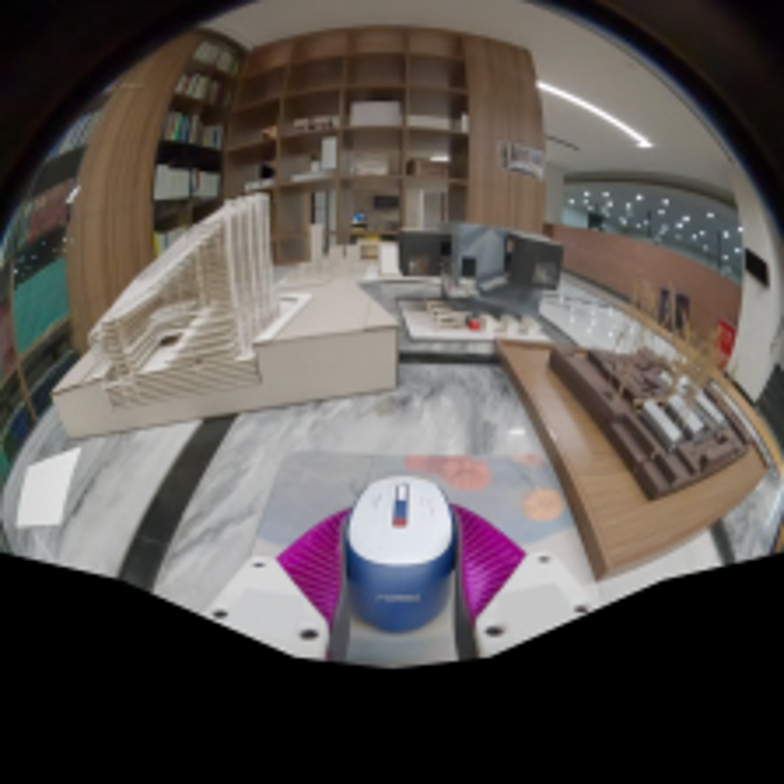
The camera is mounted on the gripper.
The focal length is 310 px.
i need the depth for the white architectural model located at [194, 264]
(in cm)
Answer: 32.6 centimeters.
